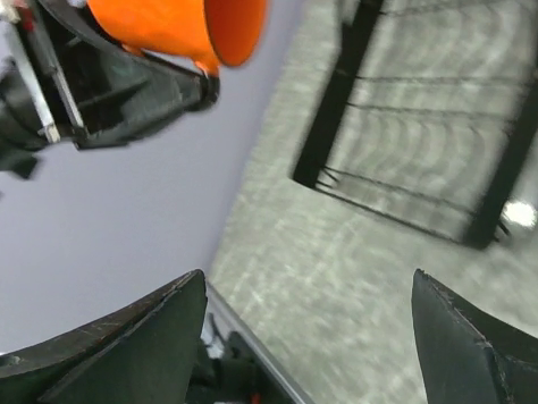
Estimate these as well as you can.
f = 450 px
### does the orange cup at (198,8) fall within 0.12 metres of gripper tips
nope

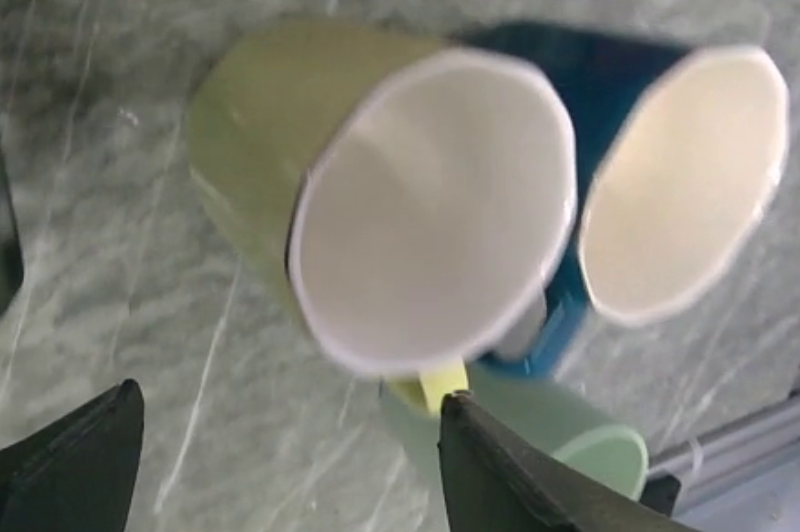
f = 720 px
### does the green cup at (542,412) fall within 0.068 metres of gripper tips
nope

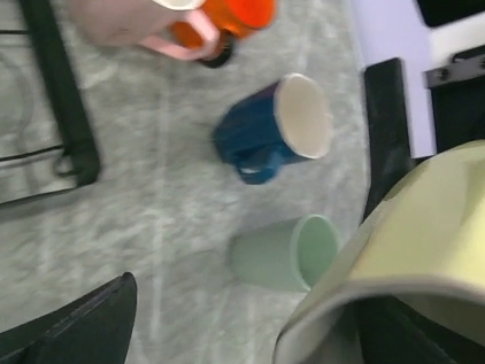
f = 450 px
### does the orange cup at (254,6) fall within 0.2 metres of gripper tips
nope

